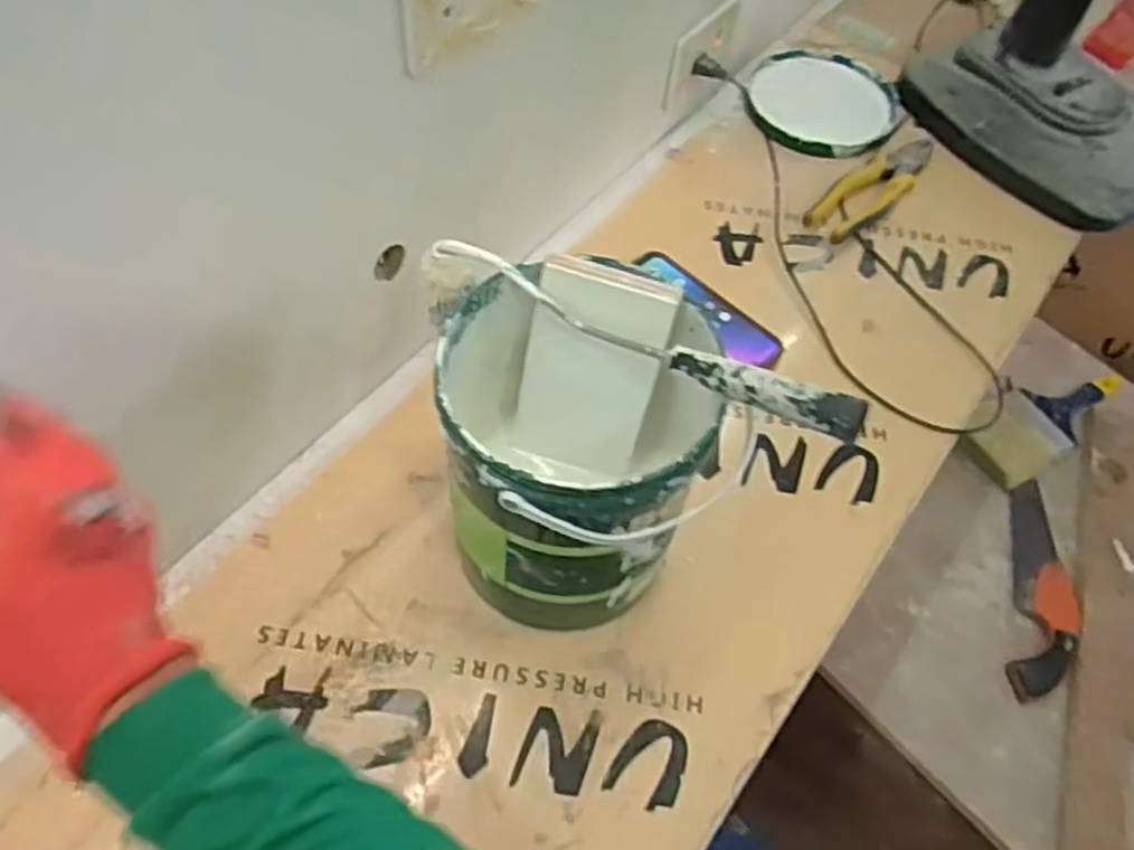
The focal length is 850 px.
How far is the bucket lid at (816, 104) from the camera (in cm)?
97.6
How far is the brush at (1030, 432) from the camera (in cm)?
105.6
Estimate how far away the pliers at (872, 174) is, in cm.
90.3
